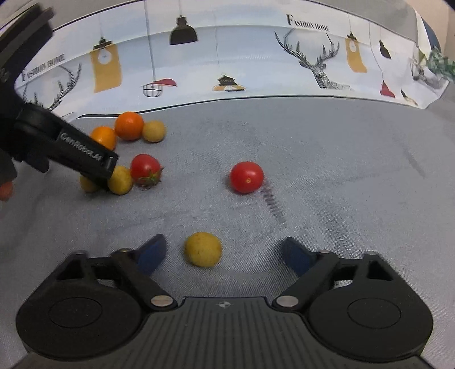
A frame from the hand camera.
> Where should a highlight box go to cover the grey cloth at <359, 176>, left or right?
right
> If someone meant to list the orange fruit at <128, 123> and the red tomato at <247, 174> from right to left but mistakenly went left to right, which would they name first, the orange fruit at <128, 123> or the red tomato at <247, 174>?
the orange fruit
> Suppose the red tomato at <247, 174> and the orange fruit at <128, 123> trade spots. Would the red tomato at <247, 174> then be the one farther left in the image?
yes
